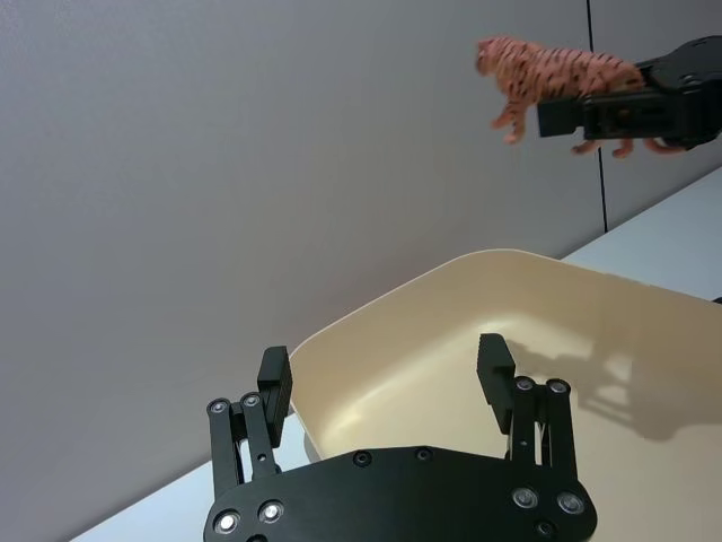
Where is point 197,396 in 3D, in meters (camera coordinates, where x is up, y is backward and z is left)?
(-0.114, -0.382, 0.142)

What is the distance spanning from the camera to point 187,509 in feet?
1.151

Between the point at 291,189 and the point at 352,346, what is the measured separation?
14.8 centimetres

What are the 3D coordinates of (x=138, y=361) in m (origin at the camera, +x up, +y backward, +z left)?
(-0.078, -0.352, 0.179)

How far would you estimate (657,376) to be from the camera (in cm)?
32.3

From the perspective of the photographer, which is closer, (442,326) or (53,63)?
(53,63)

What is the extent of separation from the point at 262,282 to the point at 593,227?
1.362 feet

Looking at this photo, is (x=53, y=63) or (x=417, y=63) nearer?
(x=53, y=63)

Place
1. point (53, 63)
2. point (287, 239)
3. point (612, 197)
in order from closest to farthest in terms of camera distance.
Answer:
1. point (53, 63)
2. point (287, 239)
3. point (612, 197)

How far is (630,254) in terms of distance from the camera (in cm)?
50.0

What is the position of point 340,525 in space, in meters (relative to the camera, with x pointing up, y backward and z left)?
(-0.060, -0.102, 0.005)

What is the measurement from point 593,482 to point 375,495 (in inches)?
9.09

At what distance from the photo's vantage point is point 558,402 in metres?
0.147

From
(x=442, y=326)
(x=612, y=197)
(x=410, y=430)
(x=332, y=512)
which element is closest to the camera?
(x=332, y=512)

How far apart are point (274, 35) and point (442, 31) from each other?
0.507 ft

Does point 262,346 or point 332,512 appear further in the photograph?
point 262,346

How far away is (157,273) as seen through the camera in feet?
1.124

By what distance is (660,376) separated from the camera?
0.322 metres

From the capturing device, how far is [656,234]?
52.3 cm

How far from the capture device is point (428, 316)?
430mm

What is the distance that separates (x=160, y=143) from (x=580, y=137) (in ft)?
1.432

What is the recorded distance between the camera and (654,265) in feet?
1.532

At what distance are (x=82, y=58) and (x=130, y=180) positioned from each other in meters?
0.082
